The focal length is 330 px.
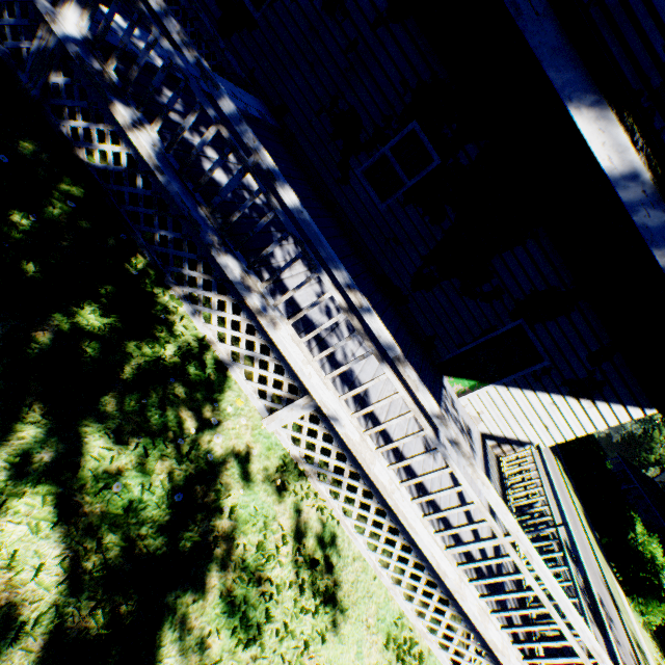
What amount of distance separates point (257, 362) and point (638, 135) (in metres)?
4.01

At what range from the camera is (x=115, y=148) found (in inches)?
154

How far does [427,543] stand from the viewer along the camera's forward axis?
13.1 feet

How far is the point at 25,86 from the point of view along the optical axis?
154 inches

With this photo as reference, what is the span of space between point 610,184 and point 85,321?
465 cm

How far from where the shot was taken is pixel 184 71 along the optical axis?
11.0 feet

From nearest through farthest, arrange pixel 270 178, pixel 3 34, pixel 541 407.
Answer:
pixel 270 178 < pixel 3 34 < pixel 541 407

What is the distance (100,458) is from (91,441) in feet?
0.54

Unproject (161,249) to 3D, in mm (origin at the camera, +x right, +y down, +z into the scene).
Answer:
(-2137, -1033, 4156)

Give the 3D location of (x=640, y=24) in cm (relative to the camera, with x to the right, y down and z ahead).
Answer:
(515, -515, 555)

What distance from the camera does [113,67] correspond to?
363cm

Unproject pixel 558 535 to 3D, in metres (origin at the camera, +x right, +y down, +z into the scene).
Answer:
(4.11, 3.69, 6.05)

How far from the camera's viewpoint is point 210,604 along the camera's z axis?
9.50 ft

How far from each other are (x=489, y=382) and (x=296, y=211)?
6.98 metres

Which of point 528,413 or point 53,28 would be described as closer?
point 53,28

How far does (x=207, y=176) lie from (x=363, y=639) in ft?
18.5

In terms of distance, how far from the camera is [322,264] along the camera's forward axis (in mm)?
6000

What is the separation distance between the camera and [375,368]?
5.55 meters

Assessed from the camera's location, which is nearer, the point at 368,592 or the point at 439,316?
the point at 368,592

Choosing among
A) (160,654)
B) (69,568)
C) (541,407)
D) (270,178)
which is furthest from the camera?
(541,407)

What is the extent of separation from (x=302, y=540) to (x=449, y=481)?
2.84m

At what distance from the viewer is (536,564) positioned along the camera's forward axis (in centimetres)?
376
